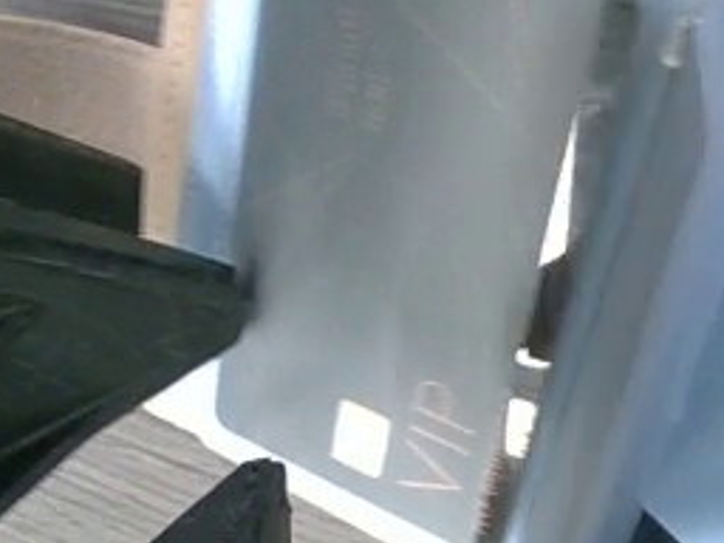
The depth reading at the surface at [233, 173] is 17.8 cm.
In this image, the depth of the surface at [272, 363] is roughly 18.1 cm.
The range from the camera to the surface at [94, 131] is 21.0 cm.
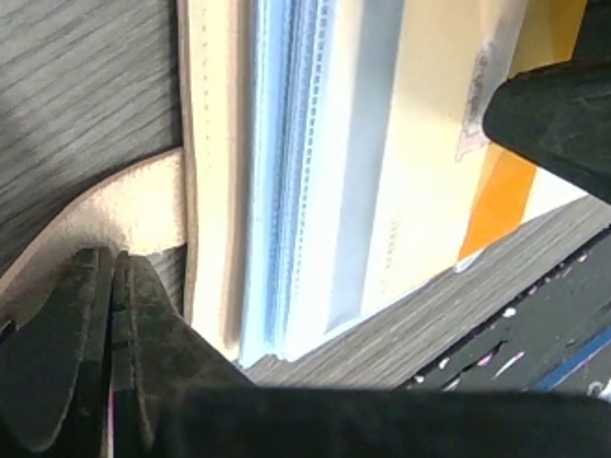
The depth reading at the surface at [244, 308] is 17.2 cm.
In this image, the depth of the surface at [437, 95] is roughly 16.6 cm.
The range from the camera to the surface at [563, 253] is 27.5 cm.
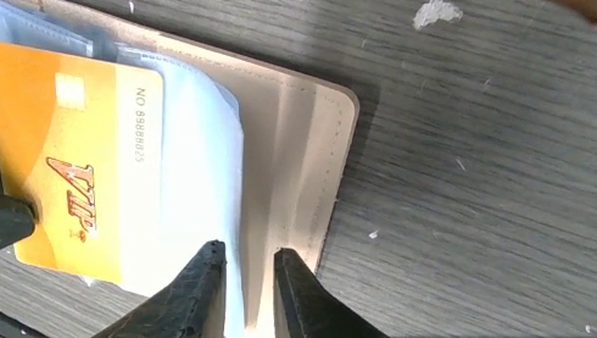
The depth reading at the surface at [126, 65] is 14.6 cm.
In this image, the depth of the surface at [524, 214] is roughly 13.6 cm.
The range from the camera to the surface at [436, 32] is 12.4 cm.
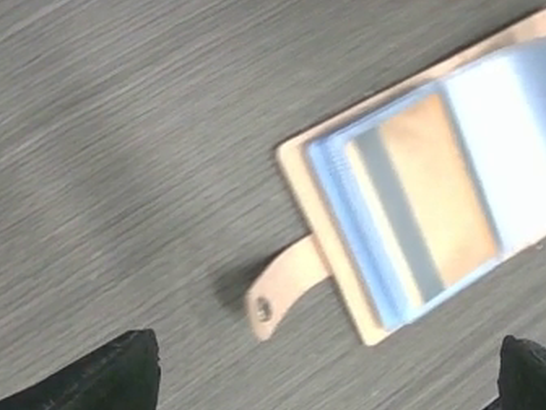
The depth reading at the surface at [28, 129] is 27.4 cm.
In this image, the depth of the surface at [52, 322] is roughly 28.3 cm.
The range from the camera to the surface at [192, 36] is 29.0 cm.
